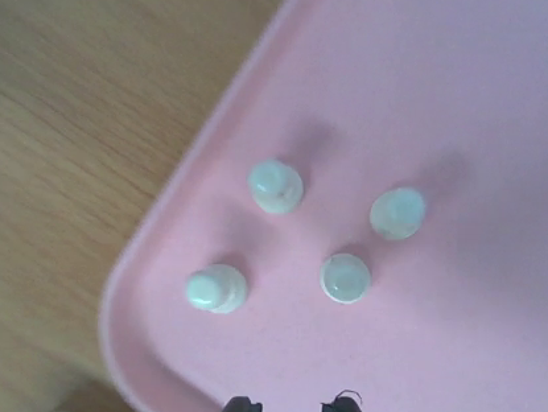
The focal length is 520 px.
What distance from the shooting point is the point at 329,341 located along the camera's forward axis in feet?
0.534

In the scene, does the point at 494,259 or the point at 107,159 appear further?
the point at 107,159

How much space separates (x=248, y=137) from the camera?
0.173 metres

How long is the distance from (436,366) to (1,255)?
0.503ft

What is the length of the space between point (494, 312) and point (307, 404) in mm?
66

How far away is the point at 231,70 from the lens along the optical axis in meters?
0.180

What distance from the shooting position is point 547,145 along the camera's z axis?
0.525 feet

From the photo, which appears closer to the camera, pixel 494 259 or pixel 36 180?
pixel 494 259

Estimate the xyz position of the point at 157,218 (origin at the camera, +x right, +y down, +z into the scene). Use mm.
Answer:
(-37, 4, 165)

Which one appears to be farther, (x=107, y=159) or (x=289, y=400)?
(x=107, y=159)

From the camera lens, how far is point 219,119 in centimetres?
16.5

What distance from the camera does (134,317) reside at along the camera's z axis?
16.9 cm

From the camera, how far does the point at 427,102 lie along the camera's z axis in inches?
6.56

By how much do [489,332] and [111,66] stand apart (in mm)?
155

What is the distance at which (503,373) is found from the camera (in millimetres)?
154

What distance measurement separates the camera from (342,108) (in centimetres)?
17.0

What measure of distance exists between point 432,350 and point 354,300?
29 mm

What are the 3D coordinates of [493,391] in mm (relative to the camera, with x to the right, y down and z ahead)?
(68, 57, 154)

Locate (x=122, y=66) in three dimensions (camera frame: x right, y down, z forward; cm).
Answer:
(-5.3, -4.8, 18.6)

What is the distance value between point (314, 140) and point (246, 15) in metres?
0.050
